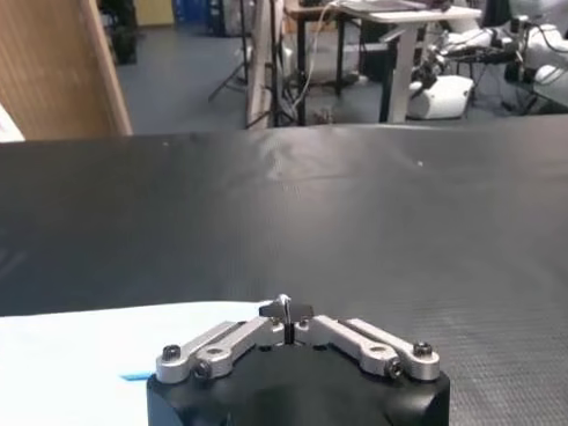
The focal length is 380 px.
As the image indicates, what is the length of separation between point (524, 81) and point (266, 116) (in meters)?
1.396

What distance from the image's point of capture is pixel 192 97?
3.289m

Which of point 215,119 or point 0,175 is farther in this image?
point 215,119

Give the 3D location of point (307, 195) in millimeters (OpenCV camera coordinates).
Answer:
(20, -16, 346)

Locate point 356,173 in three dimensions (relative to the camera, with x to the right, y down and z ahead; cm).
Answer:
(7.1, -3.9, 37.6)

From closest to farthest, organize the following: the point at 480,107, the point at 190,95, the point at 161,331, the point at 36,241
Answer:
the point at 161,331 → the point at 36,241 → the point at 480,107 → the point at 190,95

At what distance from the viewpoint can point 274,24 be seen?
194.8 centimetres

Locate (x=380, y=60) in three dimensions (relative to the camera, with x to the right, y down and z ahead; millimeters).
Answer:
(851, -1353, 3445)

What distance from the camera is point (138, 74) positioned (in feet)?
13.203

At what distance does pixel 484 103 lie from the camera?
9.268 ft

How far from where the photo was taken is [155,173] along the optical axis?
387 millimetres

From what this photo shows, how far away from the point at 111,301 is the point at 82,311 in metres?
0.018

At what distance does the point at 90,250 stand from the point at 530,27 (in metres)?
1.321

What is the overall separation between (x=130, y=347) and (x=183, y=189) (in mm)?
179

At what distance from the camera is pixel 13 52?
1496 mm

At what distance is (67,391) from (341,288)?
6.57 inches

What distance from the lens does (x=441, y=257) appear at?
0.897 feet

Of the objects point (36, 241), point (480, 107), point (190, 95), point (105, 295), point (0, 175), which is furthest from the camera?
point (190, 95)

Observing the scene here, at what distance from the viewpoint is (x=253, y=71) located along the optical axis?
2364mm

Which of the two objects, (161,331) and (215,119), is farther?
(215,119)

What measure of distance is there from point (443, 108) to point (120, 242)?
2.624m

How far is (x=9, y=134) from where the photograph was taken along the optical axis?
1.062m

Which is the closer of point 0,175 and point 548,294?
point 548,294
